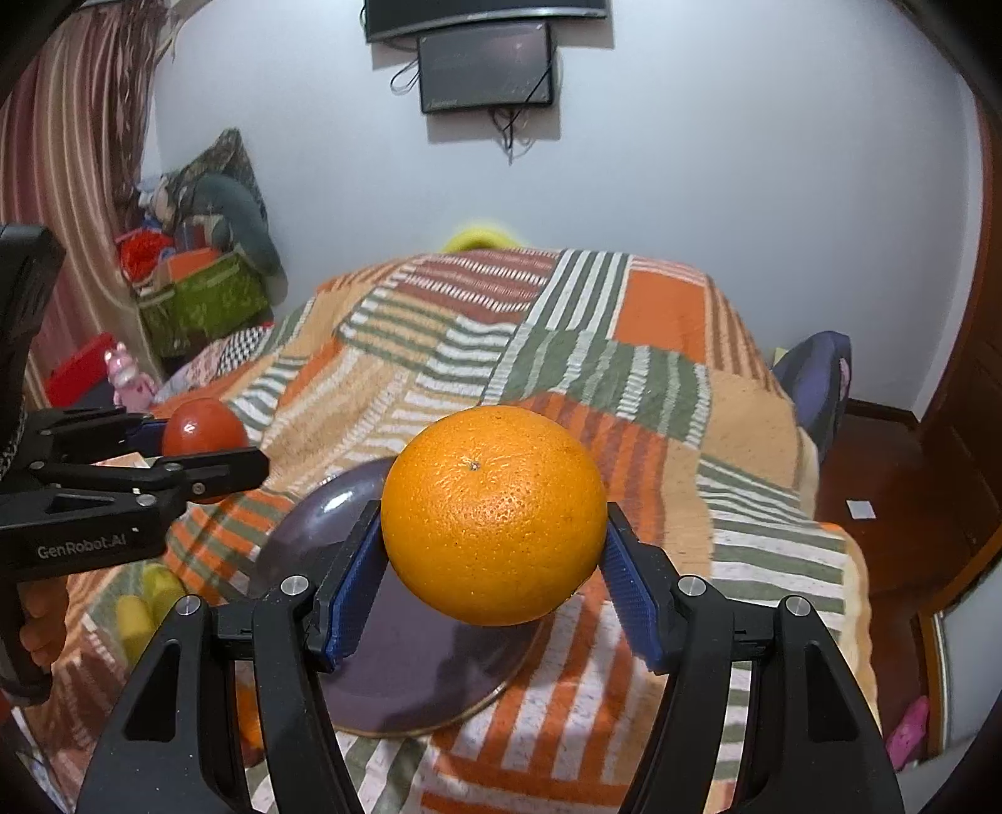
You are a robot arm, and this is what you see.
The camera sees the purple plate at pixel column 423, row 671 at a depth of 16 centimeters.
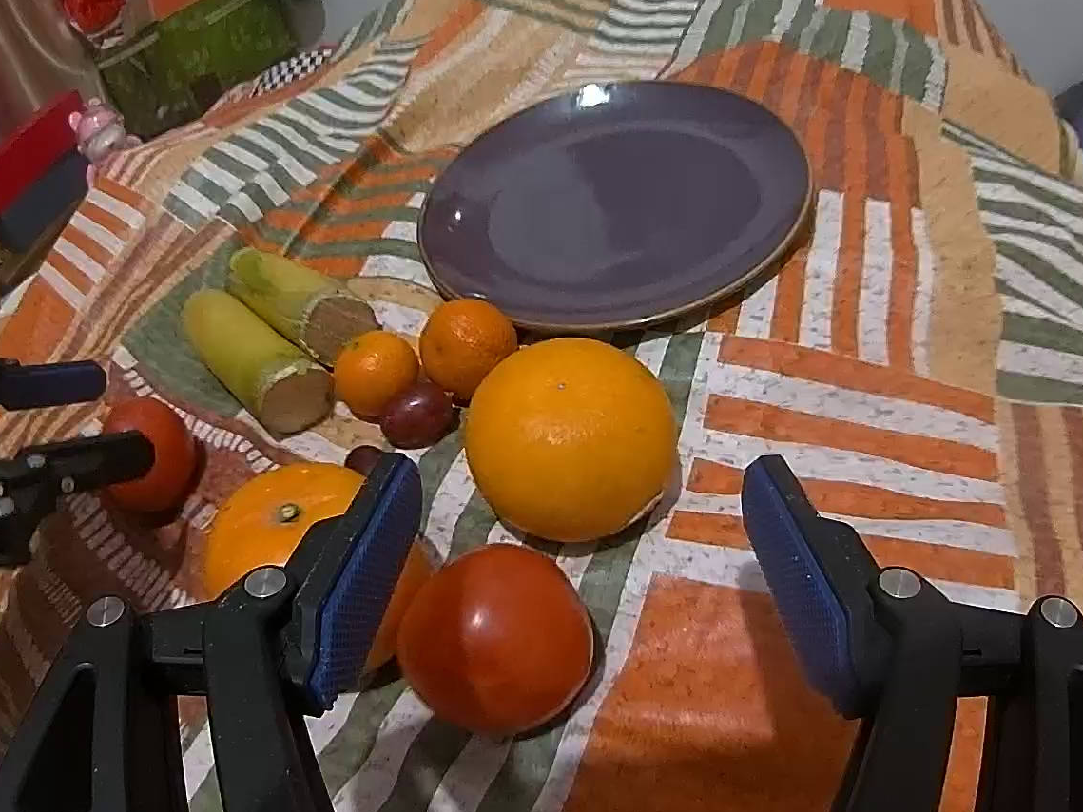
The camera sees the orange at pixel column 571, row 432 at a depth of 15 centimeters.
